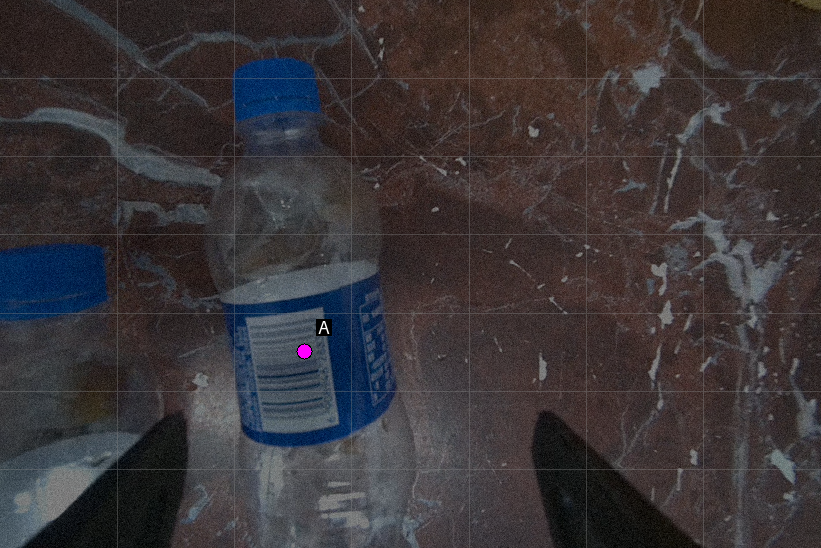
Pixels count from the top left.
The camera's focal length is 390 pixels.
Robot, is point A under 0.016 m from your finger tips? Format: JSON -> {"value": false}
